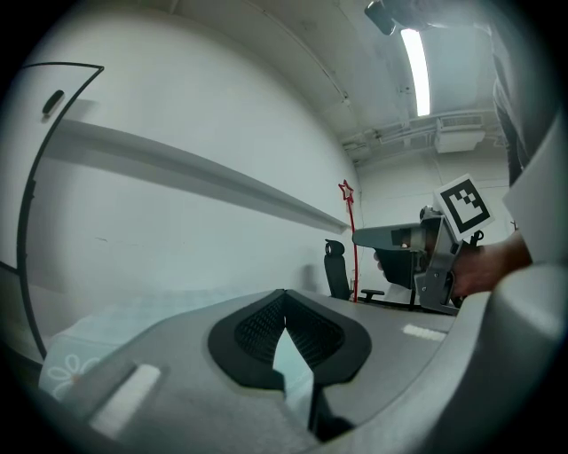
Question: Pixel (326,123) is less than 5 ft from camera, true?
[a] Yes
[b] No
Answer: b

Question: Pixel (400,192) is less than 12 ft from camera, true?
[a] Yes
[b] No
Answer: a

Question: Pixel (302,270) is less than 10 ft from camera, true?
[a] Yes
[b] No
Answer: a

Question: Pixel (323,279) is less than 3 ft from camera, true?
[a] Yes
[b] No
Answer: b

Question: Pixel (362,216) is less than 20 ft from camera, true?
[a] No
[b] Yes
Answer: b

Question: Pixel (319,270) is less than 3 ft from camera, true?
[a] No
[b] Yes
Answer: a

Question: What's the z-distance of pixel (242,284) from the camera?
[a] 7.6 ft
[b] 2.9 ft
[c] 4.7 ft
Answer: b

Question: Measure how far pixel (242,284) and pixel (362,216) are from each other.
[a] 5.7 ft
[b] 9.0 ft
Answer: b

